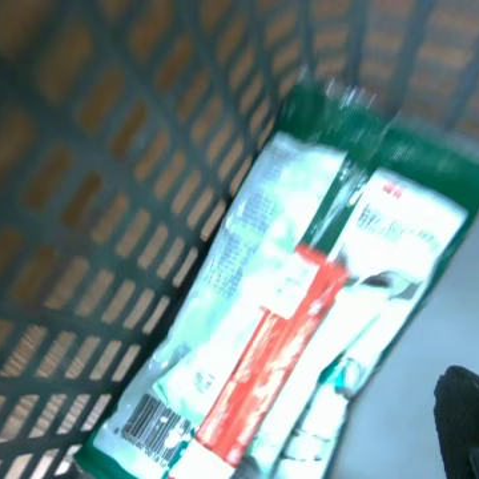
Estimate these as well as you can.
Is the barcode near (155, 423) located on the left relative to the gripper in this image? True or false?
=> true
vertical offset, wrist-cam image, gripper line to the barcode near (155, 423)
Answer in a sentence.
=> Viewed through the wrist-mounted camera, the barcode near (155, 423) is displaced vertically from the gripper's boresight by 148 millimeters down.
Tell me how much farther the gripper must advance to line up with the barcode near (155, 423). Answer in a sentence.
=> Counting only the direction the gripper points, the barcode near (155, 423) is ahead of the jaw tips by 119 millimeters.
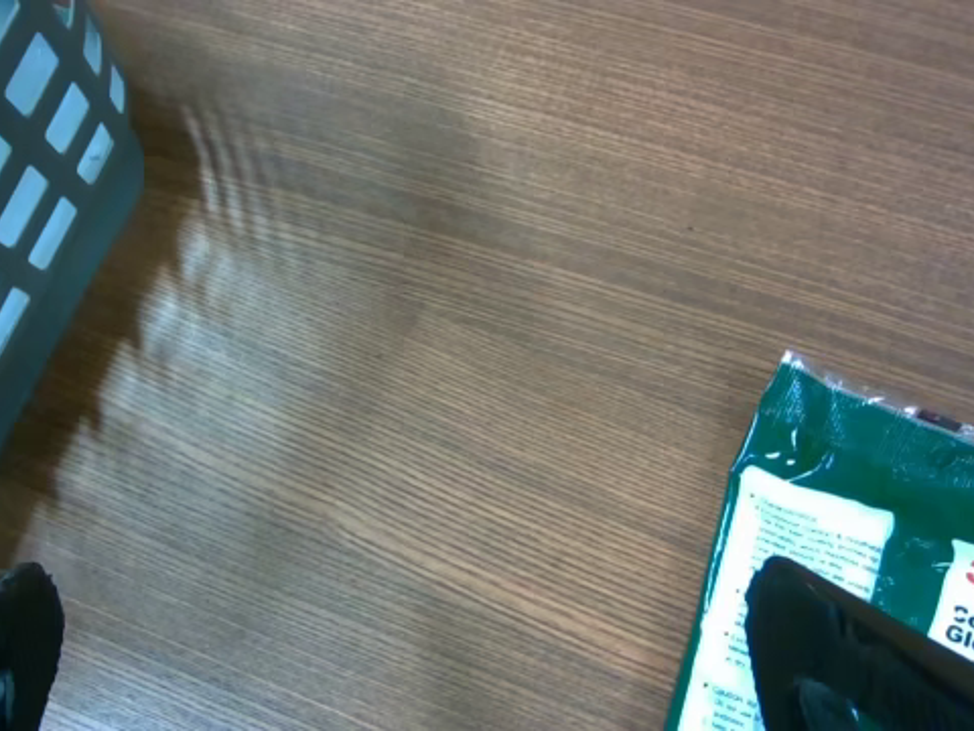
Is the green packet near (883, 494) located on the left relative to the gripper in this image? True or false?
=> false
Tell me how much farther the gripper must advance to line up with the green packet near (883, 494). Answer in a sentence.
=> Counting only the direction the gripper points, the green packet near (883, 494) is ahead of the jaw tips by 120 millimeters.
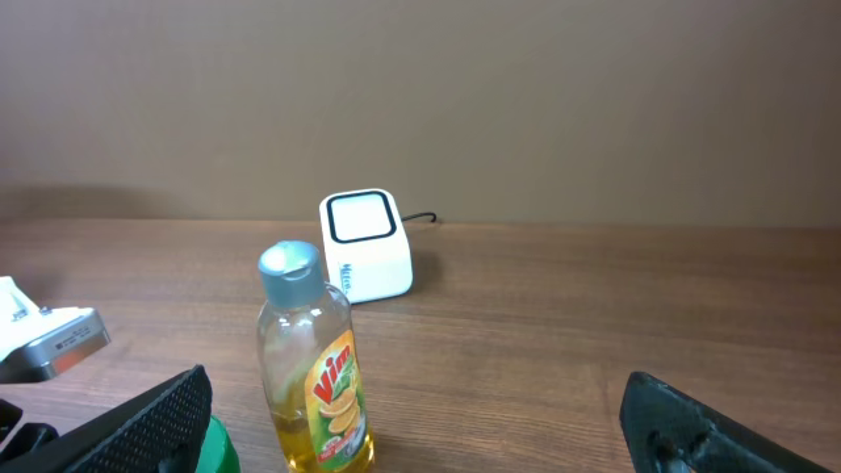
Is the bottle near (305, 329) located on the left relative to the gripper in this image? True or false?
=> true
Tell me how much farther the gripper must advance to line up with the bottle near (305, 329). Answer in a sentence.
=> Counting only the direction the gripper points, the bottle near (305, 329) is ahead of the jaw tips by 115 millimeters.
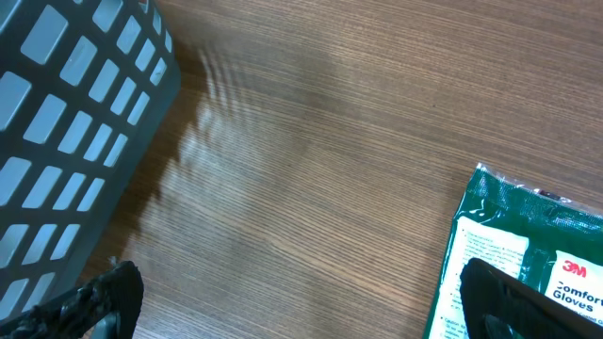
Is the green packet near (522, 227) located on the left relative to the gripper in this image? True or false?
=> false
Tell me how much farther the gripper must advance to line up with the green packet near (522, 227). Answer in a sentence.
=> Counting only the direction the gripper points, the green packet near (522, 227) is ahead of the jaw tips by 122 millimeters.
